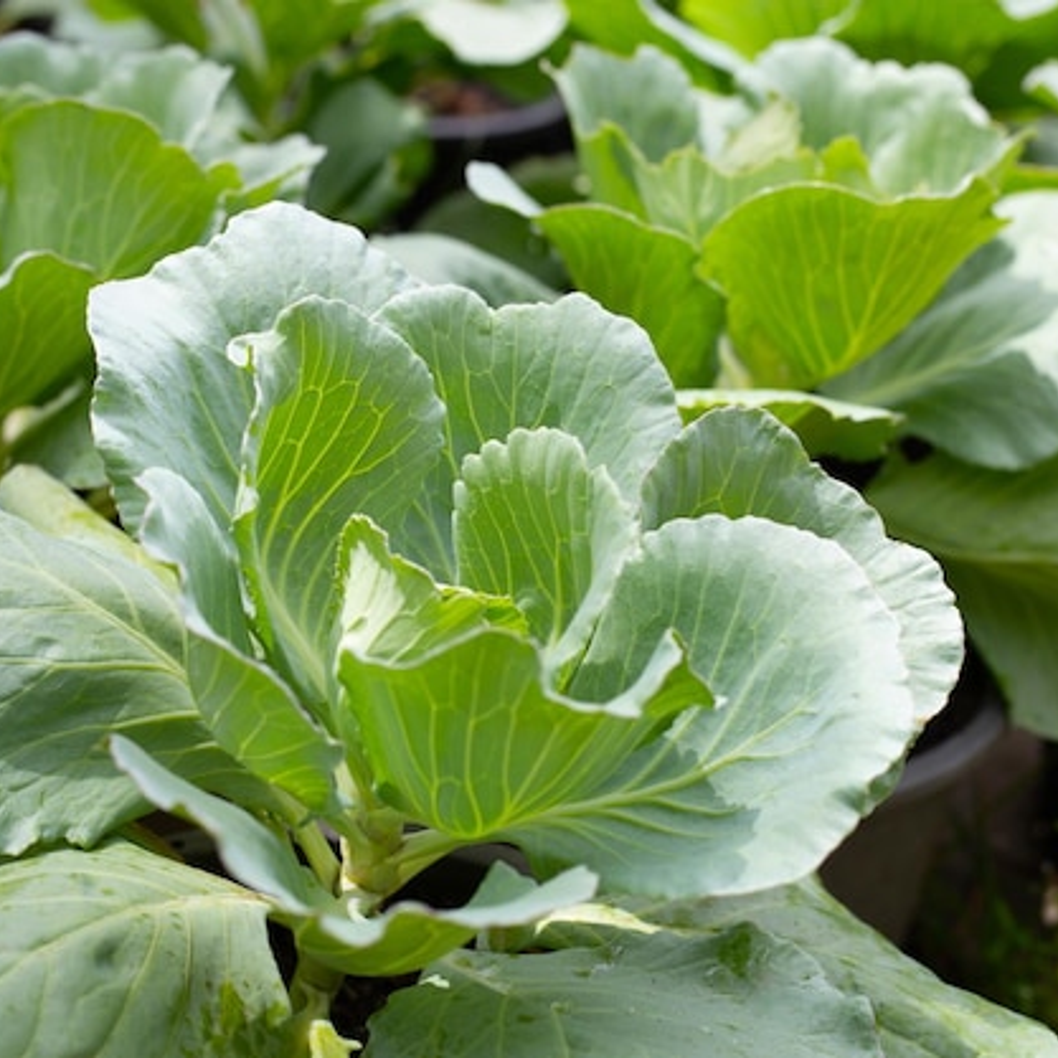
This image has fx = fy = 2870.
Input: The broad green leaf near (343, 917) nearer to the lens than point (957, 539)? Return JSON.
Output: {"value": true}
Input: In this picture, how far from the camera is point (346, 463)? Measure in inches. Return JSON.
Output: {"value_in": 43.5}
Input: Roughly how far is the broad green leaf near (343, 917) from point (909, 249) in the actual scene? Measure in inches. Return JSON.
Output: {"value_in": 18.4}
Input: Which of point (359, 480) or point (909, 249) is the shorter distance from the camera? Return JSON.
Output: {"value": "point (359, 480)"}
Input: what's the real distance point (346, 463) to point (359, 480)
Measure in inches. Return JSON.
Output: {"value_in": 0.4}
